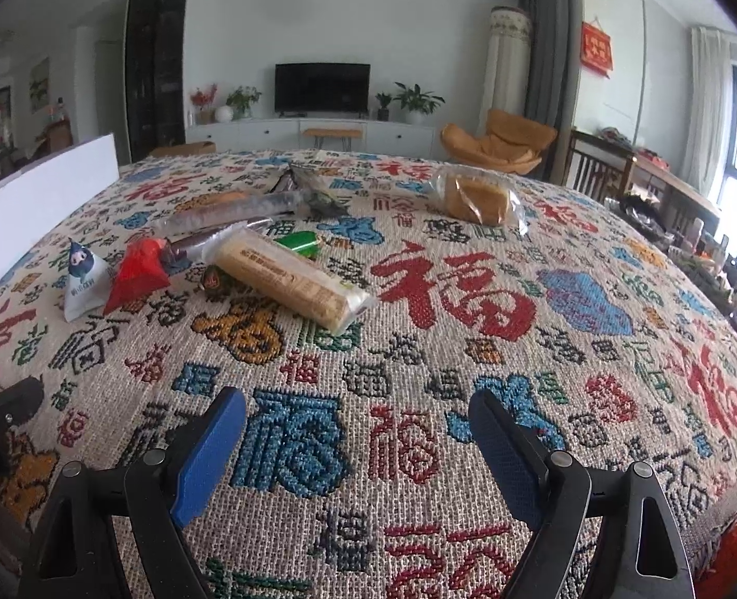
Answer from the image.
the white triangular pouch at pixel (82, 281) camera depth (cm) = 15
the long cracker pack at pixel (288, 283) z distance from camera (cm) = 16
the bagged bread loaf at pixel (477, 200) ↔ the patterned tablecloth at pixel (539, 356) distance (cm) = 19
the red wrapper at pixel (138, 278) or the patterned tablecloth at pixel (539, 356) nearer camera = red wrapper
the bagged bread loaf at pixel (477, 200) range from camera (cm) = 30
